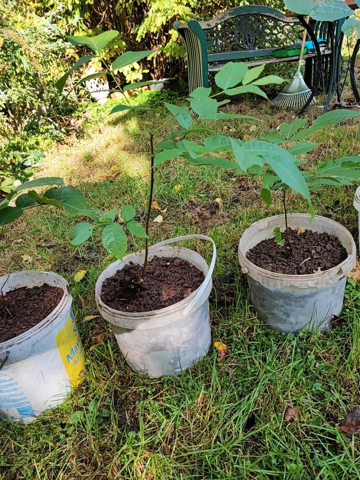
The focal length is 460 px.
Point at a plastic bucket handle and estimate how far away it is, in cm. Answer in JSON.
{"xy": [210, 268], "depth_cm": 109.9}
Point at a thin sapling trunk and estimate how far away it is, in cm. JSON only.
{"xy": [148, 207], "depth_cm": 110.4}
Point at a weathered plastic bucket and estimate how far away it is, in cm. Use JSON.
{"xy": [165, 325], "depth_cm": 108.0}
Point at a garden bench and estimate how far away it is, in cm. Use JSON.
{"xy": [248, 41], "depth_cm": 284.8}
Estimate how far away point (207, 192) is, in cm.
189.1
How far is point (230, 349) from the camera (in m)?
1.24
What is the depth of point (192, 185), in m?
1.92
